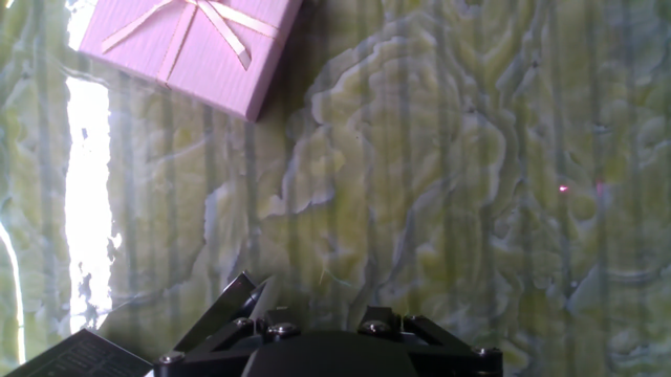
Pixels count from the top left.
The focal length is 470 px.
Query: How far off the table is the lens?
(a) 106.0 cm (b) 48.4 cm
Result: b
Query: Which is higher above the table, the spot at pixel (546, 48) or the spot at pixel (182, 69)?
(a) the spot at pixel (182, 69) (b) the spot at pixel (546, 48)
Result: a
